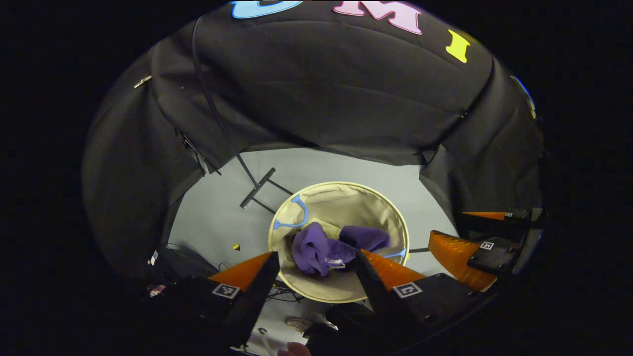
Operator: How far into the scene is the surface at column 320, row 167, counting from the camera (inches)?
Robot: 38.1 in from the camera.
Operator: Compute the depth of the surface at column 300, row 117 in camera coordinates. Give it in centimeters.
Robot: Maybe 68.6 cm.
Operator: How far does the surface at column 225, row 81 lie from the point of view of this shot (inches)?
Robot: It's about 18.7 in away.
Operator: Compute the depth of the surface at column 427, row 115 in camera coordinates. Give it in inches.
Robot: Roughly 22.2 in from the viewpoint.
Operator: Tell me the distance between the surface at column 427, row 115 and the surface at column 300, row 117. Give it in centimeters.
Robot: They're about 62.2 cm apart.
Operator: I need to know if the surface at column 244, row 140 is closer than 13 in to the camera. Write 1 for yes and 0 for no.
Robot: 0
